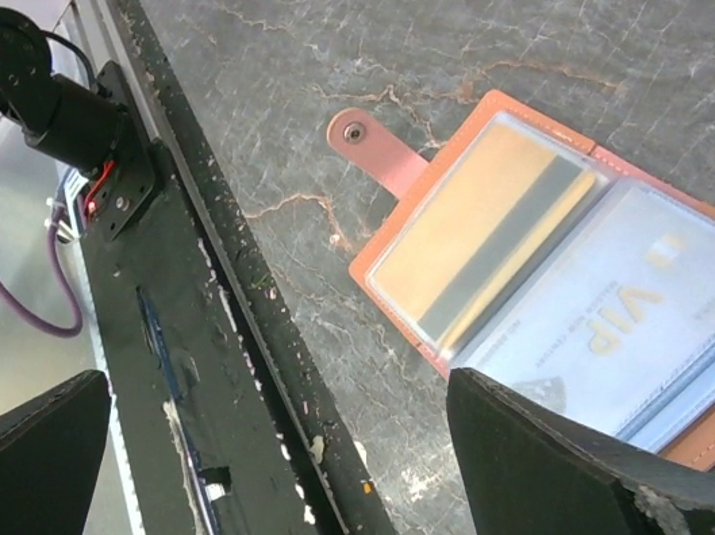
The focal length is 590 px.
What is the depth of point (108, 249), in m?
0.450
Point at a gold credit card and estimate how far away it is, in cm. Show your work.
Location: (514, 188)
Opposite edges: (408, 316), (549, 145)
Span in the image = sqrt((549 - 408)**2 + (316 - 145)**2) = 222 px
Real span ~ 8.7 cm
Distance = focal length * real span / span in the image = 590 * 8.7 / 222 = 23.1 cm
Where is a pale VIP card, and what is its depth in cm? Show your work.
Location: (653, 284)
Opposite edges: (554, 252), (690, 376)
Span in the image = sqrt((690 - 554)**2 + (376 - 252)**2) = 184 px
Real span ~ 6.0 cm
Distance = focal length * real span / span in the image = 590 * 6.0 / 184 = 19.2 cm
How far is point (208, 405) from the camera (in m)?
0.334
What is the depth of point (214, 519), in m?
0.306
